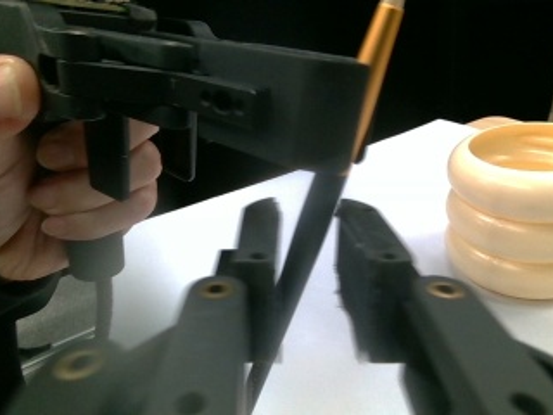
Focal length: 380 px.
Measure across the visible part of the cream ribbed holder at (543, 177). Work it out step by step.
Real span ≈ 12.4 cm
Edges: (543, 123), (543, 298)
Span in the image = 298 - 123 = 175 px
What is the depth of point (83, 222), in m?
0.147
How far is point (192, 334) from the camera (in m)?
0.060
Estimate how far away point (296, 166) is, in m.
0.082
